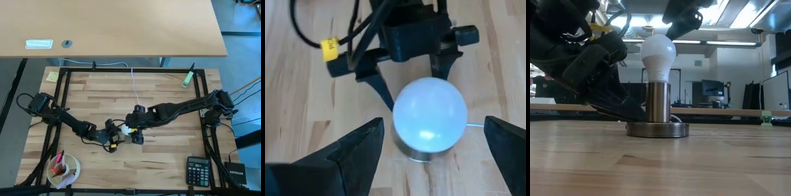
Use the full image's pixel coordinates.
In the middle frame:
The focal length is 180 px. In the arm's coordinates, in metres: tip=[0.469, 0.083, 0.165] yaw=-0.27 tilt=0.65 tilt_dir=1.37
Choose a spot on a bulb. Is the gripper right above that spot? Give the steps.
Bulb: at (430, 114)
Going straight down, the gripper lands at: (436, 132)
Offset right in the image ≈ -0.004 m
Offset up in the image ≈ 0.013 m
Image right, in the arm's axes = (cos(yaw), sin(yaw)) = (cos(-0.27), sin(-0.27)) = (0.964, -0.267)
Image up, in the arm's axes = (-sin(yaw), cos(yaw)) = (0.267, 0.964)
Move = offset right × image right + offset up × image up = -0.004 × (0.964, -0.267) + 0.013 × (0.267, 0.964) = (0.000, 0.014) m
Target = tip + move = (0.469, 0.083) + (0.000, 0.014) = (0.469, 0.097) m
Length of the move = √(0.000² + 0.014²) = 0.014 m
Lined up (within 0.02 m)? 0.014 < 0.02, so yes
